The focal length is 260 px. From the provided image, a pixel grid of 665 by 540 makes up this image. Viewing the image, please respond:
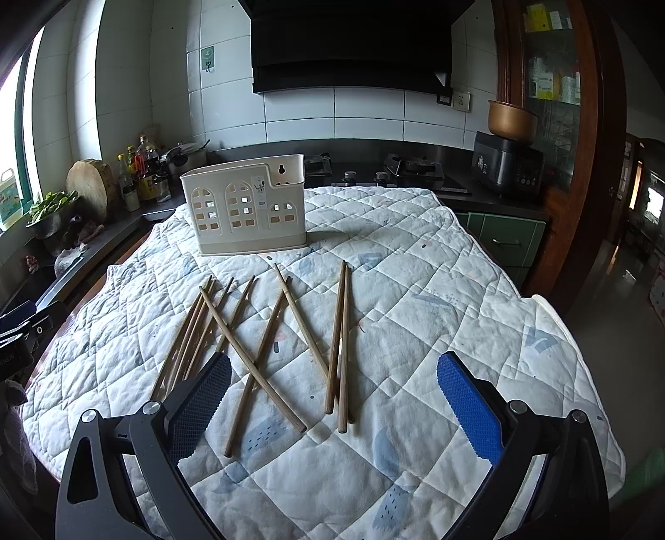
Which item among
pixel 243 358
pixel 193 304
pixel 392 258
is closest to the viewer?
pixel 243 358

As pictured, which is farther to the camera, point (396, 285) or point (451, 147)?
point (451, 147)

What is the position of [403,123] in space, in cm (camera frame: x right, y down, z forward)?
(34.6, -76.6, 102.0)

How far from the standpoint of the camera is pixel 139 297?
31.8 cm

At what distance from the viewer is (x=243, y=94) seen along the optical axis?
926mm

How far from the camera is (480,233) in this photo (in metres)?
0.773

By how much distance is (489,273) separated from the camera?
0.342 meters

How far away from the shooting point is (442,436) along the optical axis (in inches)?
6.58

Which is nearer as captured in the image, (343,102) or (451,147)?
(343,102)

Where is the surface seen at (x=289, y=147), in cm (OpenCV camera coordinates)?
(-20.1, -64.6, 108.7)

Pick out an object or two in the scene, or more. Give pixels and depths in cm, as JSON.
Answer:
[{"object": "holder", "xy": [245, 212], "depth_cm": 36.8}, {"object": "chopsticks", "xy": [266, 344], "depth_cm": 25.3}]

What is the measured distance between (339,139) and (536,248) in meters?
0.997

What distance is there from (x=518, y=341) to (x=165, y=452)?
0.318 meters

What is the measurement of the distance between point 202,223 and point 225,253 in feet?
0.213

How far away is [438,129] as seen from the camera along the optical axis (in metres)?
1.022

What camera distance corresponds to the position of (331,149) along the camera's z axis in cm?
109.4

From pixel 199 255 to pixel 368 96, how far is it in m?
1.057

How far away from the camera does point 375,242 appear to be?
1.397ft
